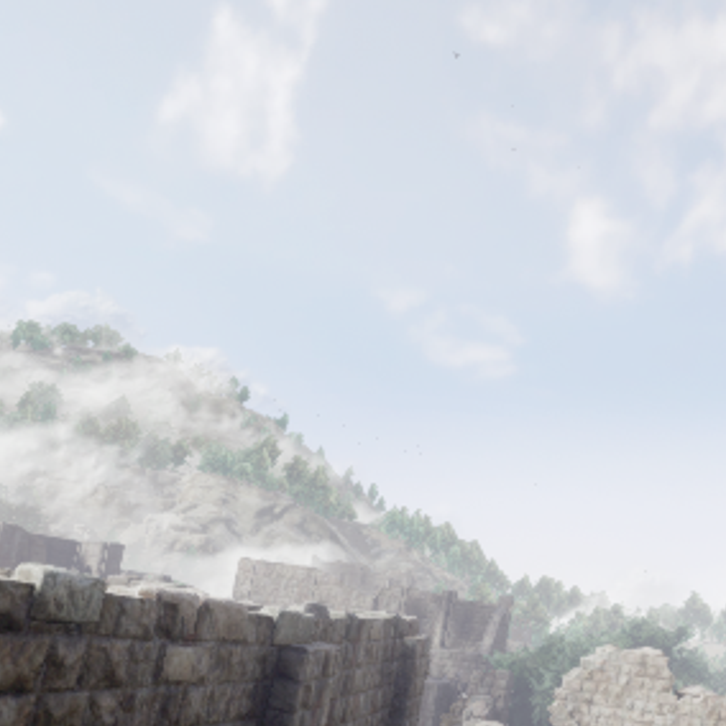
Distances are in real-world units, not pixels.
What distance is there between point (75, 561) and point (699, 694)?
6511 cm

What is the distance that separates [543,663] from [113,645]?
45.4 metres

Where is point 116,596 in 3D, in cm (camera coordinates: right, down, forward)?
(-193, 200, 704)

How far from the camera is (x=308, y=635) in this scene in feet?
34.6

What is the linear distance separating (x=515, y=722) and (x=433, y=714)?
10.5 metres

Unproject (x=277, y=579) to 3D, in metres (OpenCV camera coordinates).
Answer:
(-6.05, 17.48, 64.48)

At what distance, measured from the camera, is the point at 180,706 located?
7968 mm

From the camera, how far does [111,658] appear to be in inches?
275

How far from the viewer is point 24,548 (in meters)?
61.6

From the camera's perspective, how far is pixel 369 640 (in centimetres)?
1308

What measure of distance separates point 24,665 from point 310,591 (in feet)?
194

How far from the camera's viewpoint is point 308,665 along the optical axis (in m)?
9.94

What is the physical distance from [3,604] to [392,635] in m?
9.36

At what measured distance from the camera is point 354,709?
12673 millimetres

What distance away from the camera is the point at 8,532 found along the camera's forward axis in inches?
2390

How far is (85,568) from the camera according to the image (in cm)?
7213

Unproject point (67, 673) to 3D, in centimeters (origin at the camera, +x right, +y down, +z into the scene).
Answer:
(-215, 244, 652)
